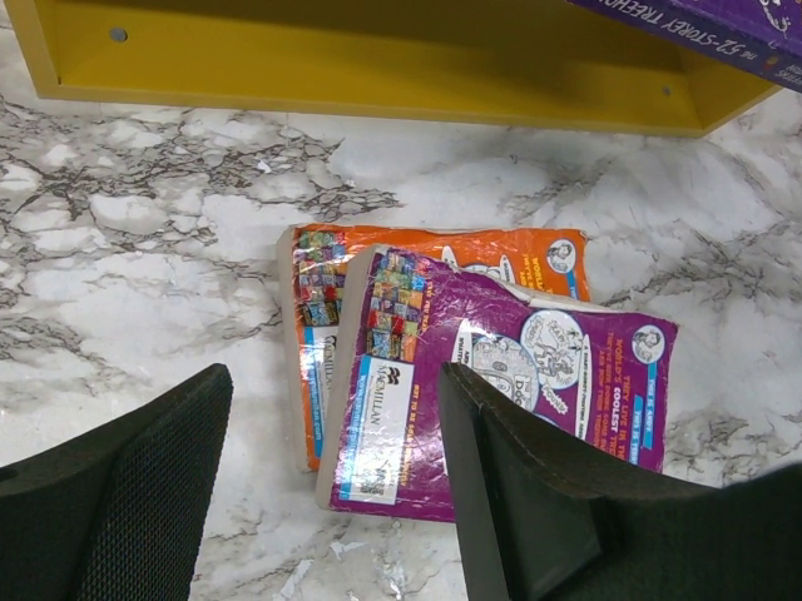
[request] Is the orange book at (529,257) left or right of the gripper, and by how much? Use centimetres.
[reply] Right: 11.6cm
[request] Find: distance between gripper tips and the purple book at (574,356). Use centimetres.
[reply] 19.9cm
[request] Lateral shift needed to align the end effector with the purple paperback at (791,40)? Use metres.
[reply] Right: 0.219m
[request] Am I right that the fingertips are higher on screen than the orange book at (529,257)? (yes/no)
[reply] No
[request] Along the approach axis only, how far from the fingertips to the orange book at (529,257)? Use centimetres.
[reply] 16.2cm
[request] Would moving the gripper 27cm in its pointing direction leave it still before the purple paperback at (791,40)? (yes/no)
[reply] No
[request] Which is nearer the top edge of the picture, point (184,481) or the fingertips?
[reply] The fingertips
